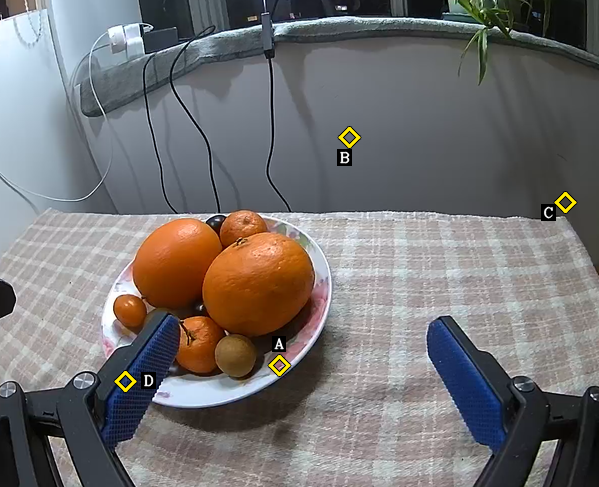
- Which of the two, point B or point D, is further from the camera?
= point B
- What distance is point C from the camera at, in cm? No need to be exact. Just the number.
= 41
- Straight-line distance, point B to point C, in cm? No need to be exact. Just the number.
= 42
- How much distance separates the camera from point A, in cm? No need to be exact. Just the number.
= 17
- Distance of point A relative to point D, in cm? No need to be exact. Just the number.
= 11
